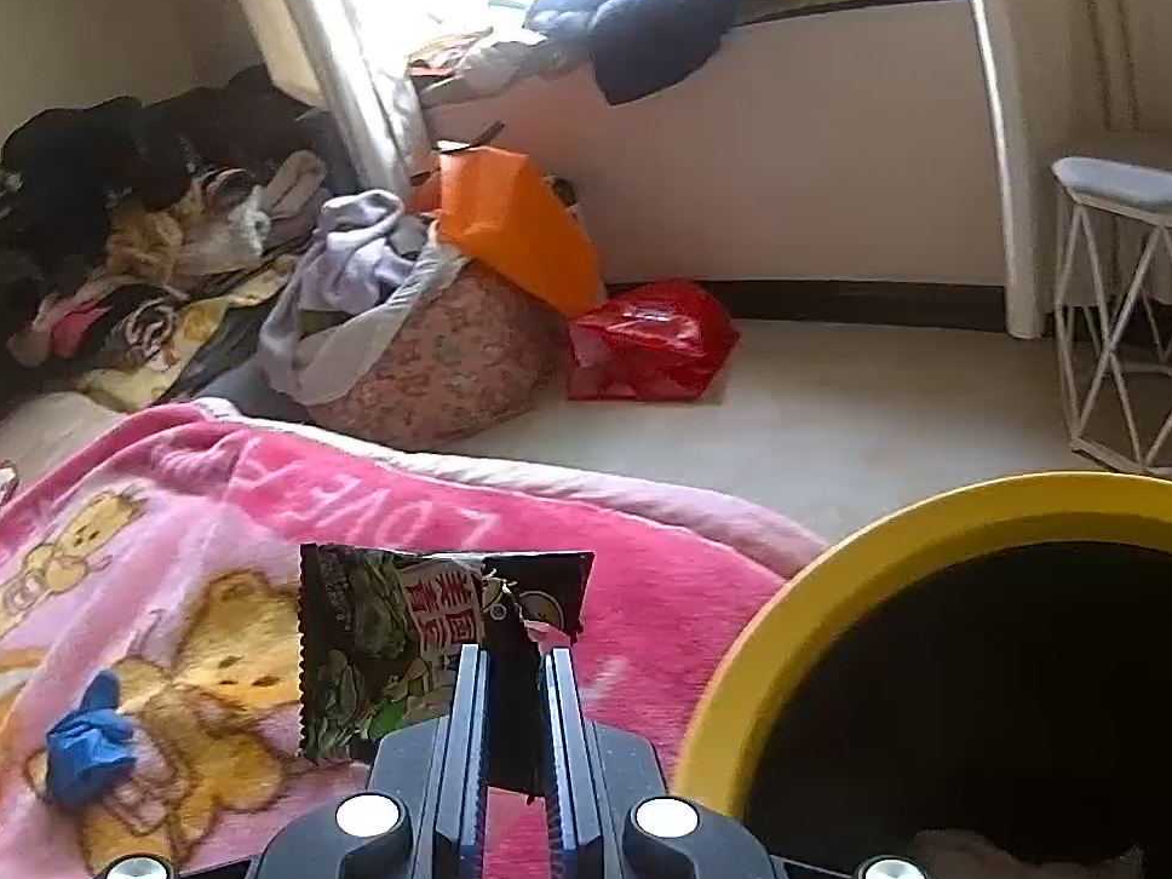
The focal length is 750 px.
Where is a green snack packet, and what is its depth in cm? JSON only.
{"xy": [388, 624], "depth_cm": 15.0}
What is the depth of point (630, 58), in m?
1.278
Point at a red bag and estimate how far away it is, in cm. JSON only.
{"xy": [664, 339], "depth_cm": 142.2}
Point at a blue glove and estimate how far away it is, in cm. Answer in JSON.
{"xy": [92, 754], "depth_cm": 30.6}
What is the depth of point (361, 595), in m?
0.155
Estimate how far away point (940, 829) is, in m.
0.311
